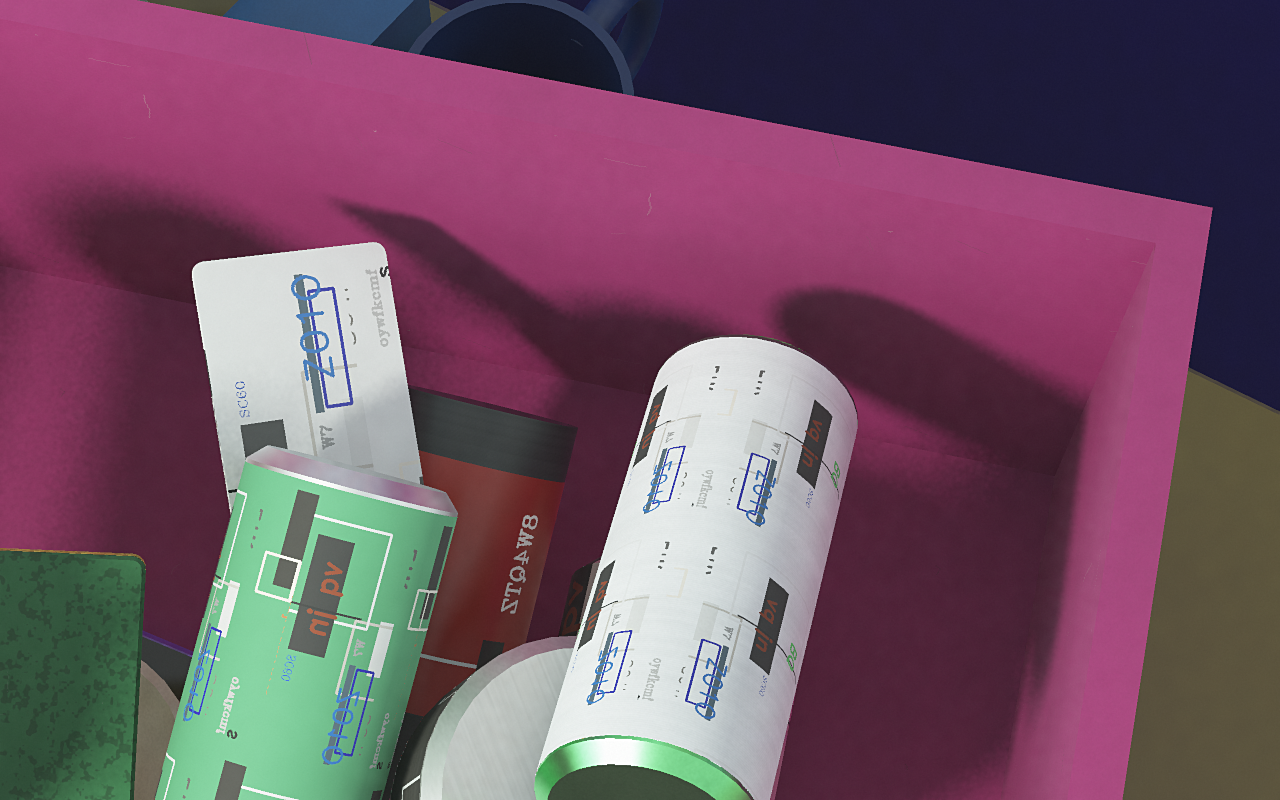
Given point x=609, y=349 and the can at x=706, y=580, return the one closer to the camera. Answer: The can at x=706, y=580.
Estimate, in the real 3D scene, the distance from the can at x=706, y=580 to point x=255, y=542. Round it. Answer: 11 cm.
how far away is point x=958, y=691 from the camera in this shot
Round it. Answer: 82 cm.
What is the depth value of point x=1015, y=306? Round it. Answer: 74 cm.
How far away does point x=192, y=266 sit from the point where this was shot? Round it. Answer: 83 cm.
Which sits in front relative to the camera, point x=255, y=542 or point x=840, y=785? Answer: Point x=255, y=542.
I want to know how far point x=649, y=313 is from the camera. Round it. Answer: 79 cm.
